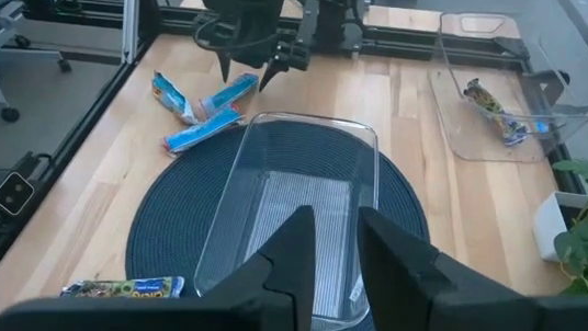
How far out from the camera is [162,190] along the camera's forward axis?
49.5 cm

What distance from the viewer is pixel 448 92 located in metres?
0.566

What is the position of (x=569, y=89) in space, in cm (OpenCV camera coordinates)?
(45.5, -12.6, 56.9)

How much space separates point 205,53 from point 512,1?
108.59 inches

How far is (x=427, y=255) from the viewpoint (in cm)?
7.1

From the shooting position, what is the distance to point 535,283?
417mm

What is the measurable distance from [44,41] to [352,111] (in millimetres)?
2234

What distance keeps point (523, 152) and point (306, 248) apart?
0.562 m

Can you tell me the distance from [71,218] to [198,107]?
23.5cm

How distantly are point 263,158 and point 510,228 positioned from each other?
35.0cm

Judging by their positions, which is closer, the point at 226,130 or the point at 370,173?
the point at 370,173

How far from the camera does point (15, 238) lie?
45.2 centimetres

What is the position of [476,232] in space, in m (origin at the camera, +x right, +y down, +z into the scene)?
(0.241, 0.089, 0.459)

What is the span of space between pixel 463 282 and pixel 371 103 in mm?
573

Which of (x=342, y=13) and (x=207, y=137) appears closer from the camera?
(x=207, y=137)

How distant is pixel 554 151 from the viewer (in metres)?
0.529

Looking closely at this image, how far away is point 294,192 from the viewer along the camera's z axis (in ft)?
1.618

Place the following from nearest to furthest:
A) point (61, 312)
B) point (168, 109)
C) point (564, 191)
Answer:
point (61, 312) < point (564, 191) < point (168, 109)

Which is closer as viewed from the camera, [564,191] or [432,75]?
[564,191]

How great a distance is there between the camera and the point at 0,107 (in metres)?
1.727

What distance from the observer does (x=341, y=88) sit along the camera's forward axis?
0.636m

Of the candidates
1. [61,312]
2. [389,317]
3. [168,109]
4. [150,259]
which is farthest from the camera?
[168,109]

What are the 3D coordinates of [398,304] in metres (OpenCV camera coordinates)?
(0.022, 0.029, 0.073)
